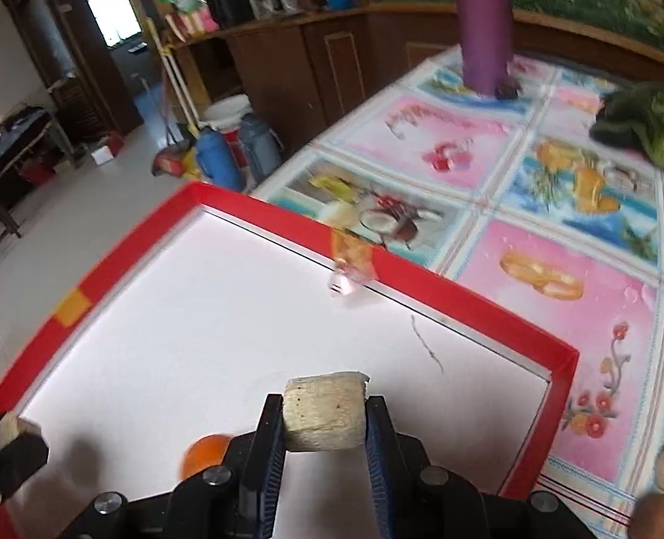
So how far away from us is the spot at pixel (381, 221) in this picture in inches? approximately 9.2 inches
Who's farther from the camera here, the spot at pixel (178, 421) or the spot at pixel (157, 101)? the spot at pixel (157, 101)
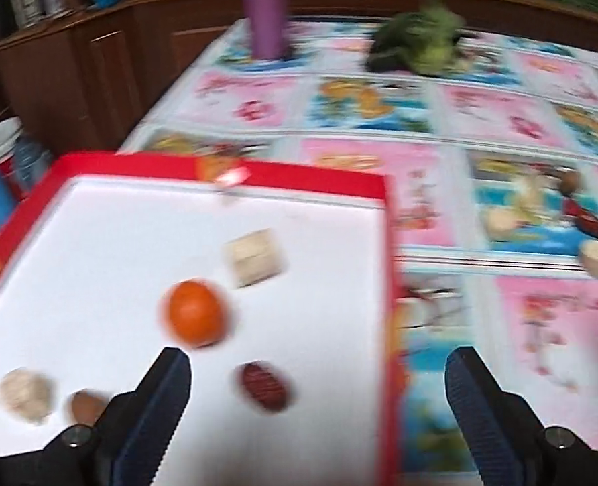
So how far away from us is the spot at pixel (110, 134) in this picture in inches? approximately 55.0 inches
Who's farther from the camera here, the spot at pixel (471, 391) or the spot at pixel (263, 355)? the spot at pixel (263, 355)
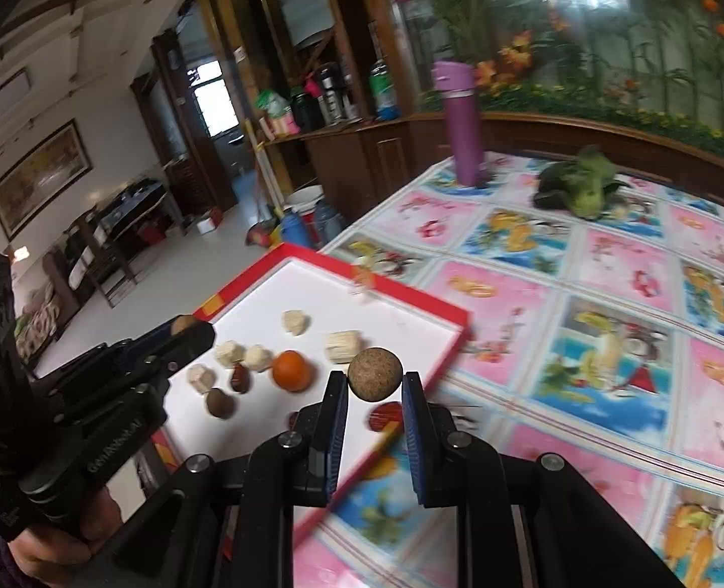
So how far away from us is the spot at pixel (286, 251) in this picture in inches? approximately 15.0 inches
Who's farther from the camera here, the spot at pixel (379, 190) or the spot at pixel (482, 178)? the spot at pixel (379, 190)
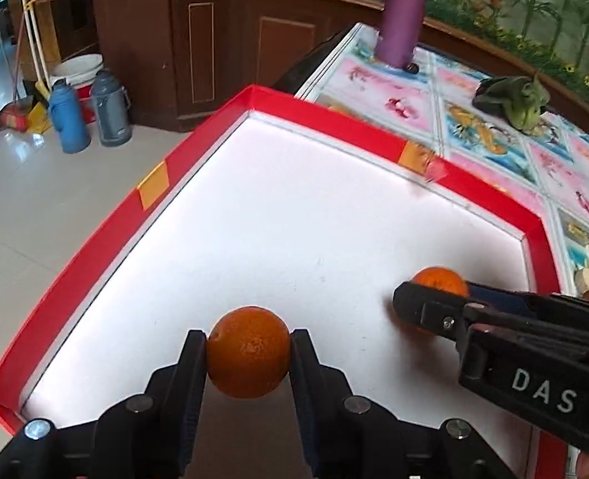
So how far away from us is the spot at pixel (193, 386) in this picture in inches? approximately 3.3 inches
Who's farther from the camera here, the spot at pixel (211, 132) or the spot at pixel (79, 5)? the spot at pixel (79, 5)
